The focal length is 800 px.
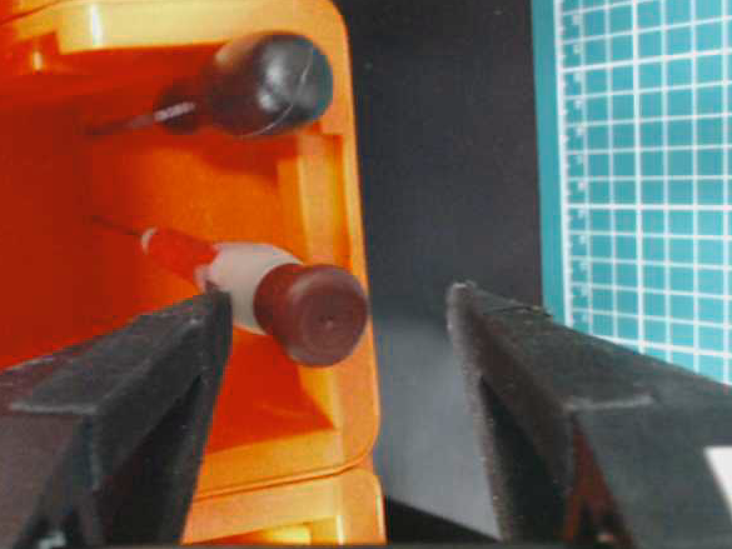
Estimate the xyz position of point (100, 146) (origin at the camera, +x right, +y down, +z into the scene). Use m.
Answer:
(-0.097, -0.047, 0.291)

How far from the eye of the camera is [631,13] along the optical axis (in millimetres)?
272

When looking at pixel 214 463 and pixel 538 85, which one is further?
pixel 538 85

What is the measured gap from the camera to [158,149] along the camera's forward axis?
0.270 metres

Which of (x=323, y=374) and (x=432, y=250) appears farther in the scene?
(x=432, y=250)

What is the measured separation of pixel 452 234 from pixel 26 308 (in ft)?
0.570

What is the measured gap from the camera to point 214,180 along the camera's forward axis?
251 millimetres

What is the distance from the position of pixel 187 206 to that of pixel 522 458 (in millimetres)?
175

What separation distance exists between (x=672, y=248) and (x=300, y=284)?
178mm

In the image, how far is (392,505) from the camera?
405 mm

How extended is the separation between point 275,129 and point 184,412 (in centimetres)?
5.5

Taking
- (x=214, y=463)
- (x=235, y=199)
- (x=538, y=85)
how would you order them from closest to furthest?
(x=214, y=463) → (x=235, y=199) → (x=538, y=85)

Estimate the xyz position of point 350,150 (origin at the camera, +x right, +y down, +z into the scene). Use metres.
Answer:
(-0.003, -0.028, 0.180)

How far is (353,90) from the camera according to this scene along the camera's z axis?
373 mm

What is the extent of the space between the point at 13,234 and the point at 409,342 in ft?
0.594

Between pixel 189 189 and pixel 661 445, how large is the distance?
0.689ft

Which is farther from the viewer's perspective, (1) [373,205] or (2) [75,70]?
(1) [373,205]

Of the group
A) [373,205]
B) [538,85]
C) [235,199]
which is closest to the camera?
[235,199]

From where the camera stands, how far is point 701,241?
26.9cm

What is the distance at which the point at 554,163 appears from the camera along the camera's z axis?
304 millimetres

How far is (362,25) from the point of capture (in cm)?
36.2

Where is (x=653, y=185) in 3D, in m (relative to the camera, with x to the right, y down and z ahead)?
(0.100, -0.031, 0.277)

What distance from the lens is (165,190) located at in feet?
0.886
